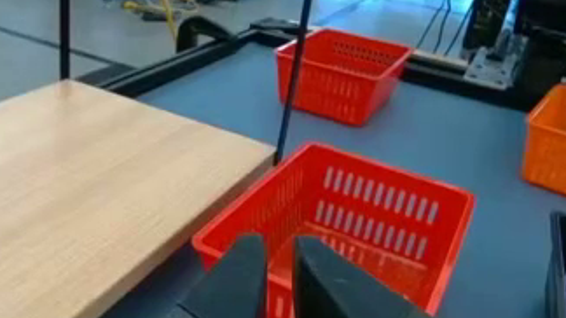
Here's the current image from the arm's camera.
### Please tell me the depth of the spot at (465,285) as seen from the camera. I need it in millimetres. Tell me briefly.
About 371 mm.

### What depth does the camera see the spot at (563,119) at? I need it in millimetres. Tell me briefly.
Depth: 592 mm.

### Please compute the straight-line distance between the spot at (159,159) and the spot at (465,285). I need it in millimetres. Tell me briefly.
Around 213 mm.

### What distance is there between the spot at (362,254) and the spot at (517,23)? I need it in millimetres. Tell me briefly.
Roughly 435 mm in a straight line.

### what is distance of the spot at (449,215) to the camera
I need it in millimetres. Tell me briefly.
Maybe 356 mm.

### How far back from the lens is the spot at (362,254)? I need it in millimetres. Answer in a sentence.
It's about 374 mm away.

### Do you think the spot at (517,23) or the spot at (159,159) is closer to the camera? Tell me briefly.
Going with the spot at (159,159).

